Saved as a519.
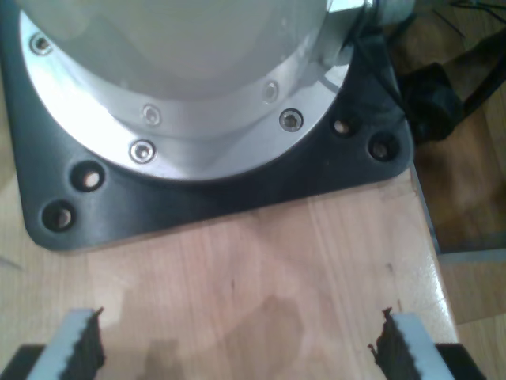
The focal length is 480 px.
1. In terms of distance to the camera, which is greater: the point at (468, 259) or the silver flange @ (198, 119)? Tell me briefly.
Farther: the point at (468, 259)
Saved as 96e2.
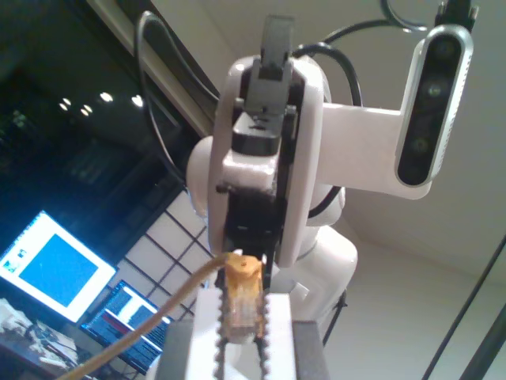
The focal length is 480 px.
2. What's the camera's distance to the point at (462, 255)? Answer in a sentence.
The depth is 273.9 cm.
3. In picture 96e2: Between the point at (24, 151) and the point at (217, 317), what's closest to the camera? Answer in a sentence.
The point at (217, 317) is closer to the camera.
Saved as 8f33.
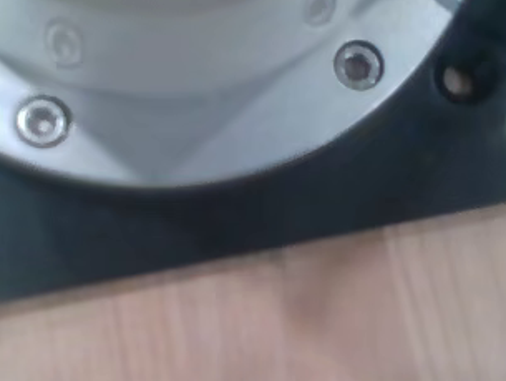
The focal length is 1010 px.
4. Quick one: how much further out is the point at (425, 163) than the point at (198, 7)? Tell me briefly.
Around 7.6 cm, I think.
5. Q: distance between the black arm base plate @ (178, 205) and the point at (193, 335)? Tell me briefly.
Straight line: 3.0 cm.
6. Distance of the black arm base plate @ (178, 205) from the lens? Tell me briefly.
About 16.4 cm.
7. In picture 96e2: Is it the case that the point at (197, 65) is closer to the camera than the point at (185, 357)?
no
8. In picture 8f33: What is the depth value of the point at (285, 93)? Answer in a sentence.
That's 14.5 cm.
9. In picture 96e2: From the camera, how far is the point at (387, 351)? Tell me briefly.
268.1 cm, roughly.
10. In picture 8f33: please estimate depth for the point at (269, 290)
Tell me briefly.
18.4 cm.
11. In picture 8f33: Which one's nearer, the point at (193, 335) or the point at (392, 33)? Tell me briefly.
The point at (392, 33), it seems.
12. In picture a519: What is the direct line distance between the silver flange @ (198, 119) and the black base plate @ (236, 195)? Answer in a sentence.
I get 5.1 cm.
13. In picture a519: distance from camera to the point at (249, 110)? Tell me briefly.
Roughly 12.0 cm.
